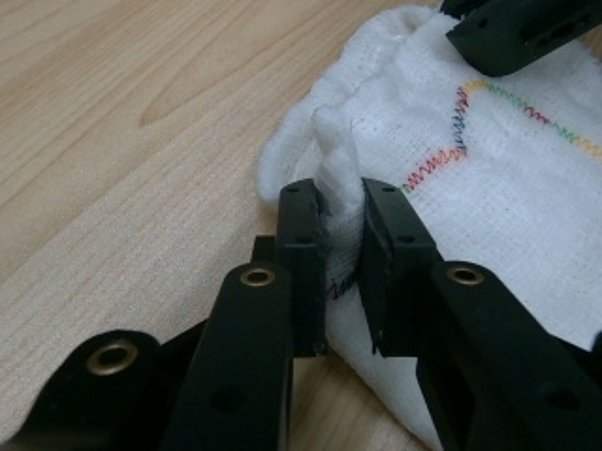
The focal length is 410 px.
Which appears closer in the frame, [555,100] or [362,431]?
[362,431]

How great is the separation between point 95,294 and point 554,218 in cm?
11.6

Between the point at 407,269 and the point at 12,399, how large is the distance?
92 millimetres

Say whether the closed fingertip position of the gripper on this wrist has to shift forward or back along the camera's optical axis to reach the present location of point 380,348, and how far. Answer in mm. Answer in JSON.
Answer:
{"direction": "back", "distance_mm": 30}

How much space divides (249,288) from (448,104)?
3.22 inches

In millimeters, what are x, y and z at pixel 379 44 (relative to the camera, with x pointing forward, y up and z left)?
(130, 58, -25)

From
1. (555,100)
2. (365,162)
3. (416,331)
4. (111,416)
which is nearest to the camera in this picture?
(111,416)

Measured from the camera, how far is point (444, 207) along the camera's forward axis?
98 millimetres

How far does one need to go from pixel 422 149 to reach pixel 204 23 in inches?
3.55

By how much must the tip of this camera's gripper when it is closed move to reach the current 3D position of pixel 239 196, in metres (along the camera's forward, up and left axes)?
(0.006, 0.010, 0.030)

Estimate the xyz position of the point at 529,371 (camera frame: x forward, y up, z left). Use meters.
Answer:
(0.051, -0.019, -0.029)

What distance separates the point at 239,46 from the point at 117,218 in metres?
0.071

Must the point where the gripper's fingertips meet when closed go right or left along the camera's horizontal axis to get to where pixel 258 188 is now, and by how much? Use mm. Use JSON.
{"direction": "left", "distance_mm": 24}

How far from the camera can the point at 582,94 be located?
129mm

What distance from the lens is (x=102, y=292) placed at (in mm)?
104

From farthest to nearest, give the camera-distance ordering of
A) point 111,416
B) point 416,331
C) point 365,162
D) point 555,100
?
point 555,100, point 365,162, point 416,331, point 111,416

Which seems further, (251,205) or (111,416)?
(251,205)

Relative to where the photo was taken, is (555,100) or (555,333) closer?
(555,333)

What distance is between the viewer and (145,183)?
11.6 cm

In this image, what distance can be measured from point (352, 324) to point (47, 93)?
0.372ft

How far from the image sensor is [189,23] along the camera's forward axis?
0.141 metres

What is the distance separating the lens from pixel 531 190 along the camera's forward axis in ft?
0.337

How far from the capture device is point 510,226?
0.096 metres

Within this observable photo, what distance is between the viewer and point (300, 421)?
0.096 m

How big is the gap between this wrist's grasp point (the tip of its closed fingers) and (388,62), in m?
0.055

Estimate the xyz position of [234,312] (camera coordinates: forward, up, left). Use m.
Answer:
(0.063, -0.013, 0.010)

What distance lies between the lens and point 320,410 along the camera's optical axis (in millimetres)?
97
